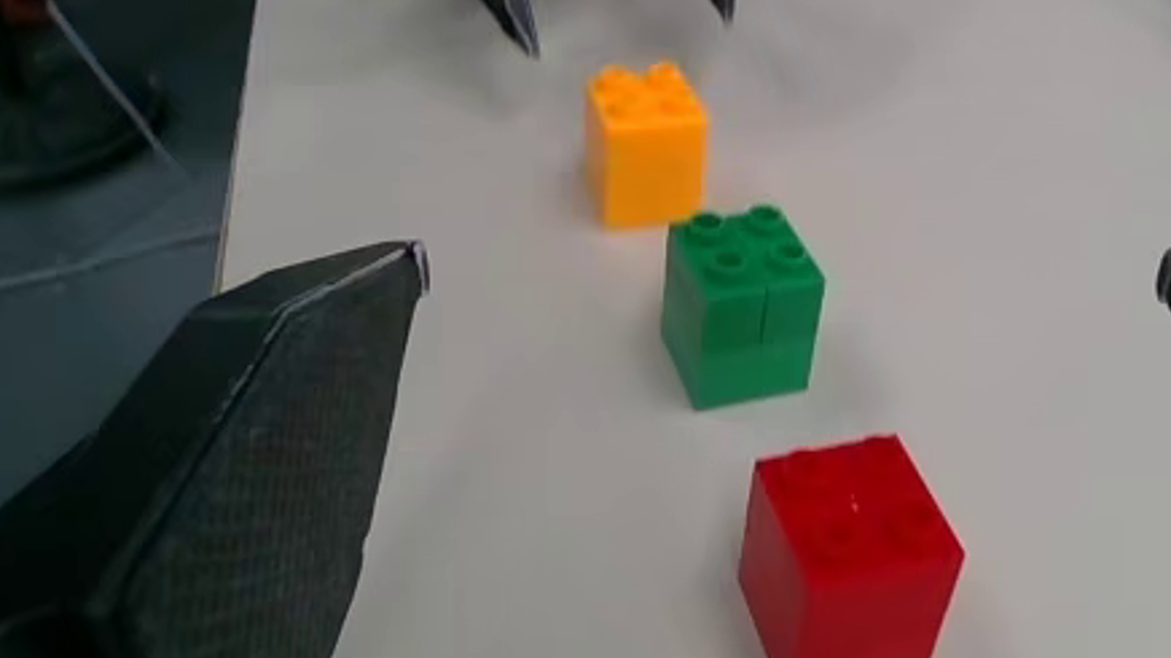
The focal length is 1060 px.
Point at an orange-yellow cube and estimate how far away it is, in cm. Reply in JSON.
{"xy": [645, 119], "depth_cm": 30.3}
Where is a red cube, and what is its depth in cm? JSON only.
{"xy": [847, 570], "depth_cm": 18.5}
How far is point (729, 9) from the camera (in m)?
0.39
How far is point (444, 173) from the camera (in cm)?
33.8
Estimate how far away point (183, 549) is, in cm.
5.8
